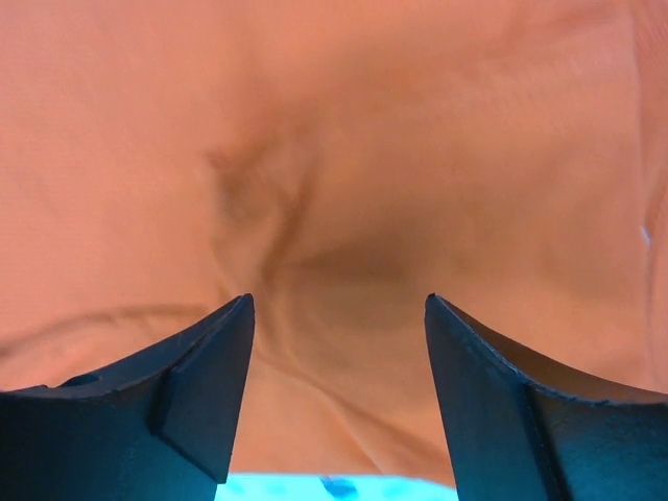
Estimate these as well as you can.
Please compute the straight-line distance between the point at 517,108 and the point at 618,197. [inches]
Approx. 2.1 inches
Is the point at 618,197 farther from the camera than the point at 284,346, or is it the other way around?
The point at 284,346
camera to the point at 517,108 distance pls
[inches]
Approx. 5.8 inches
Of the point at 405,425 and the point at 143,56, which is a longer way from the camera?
The point at 405,425
